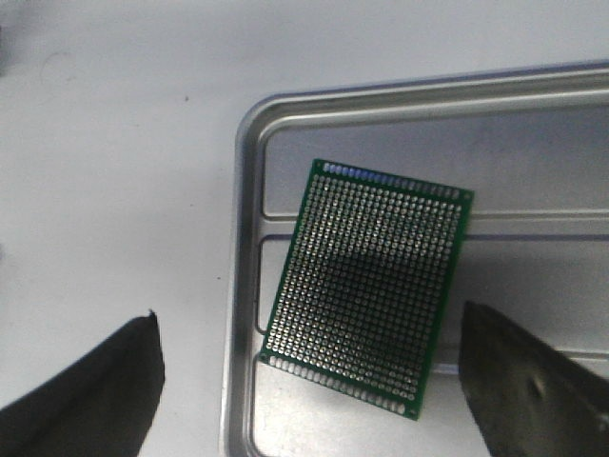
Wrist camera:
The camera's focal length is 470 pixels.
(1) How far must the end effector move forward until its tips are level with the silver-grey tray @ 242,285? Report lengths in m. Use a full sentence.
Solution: Only counting the approach direction, the silver-grey tray @ 242,285 is forward of the fingertip plane by 0.064 metres.
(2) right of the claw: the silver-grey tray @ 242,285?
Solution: Nope
